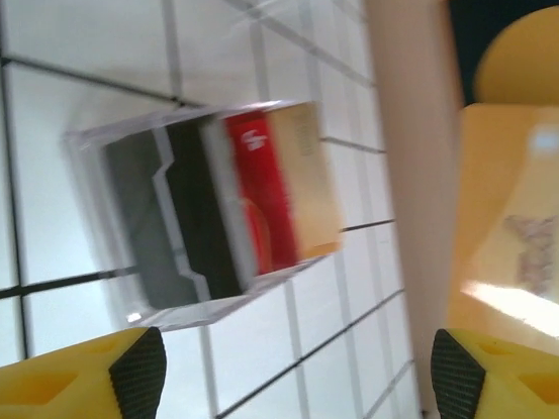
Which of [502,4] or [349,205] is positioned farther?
[502,4]

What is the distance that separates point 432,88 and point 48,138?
563mm

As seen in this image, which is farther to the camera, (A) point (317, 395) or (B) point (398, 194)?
(B) point (398, 194)

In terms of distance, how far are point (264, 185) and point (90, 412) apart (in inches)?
6.55

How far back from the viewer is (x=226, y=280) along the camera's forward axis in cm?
19.4

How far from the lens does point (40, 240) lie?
177mm

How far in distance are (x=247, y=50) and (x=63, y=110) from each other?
17.7 cm

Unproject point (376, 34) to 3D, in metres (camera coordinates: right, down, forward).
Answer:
(0.160, -0.287, 0.644)

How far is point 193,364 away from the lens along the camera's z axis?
0.24m

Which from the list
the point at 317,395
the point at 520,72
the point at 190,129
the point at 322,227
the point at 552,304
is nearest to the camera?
the point at 552,304

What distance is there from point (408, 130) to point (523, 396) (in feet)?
1.98

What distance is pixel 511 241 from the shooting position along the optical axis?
130 millimetres

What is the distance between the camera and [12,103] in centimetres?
17.4

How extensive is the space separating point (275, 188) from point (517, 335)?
136 mm

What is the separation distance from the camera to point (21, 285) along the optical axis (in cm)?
16.9

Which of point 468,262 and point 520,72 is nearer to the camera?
point 468,262

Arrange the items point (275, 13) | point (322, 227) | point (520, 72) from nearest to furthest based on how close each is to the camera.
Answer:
point (322, 227) → point (275, 13) → point (520, 72)

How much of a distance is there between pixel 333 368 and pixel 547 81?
477mm

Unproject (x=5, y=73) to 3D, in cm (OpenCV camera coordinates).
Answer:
(-11.8, -5.9, 17.3)

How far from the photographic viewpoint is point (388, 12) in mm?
639

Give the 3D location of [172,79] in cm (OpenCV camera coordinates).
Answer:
(-6.8, -8.3, 25.4)

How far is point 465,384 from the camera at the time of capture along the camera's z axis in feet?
0.25

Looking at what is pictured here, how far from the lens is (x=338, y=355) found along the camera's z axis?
0.39 meters
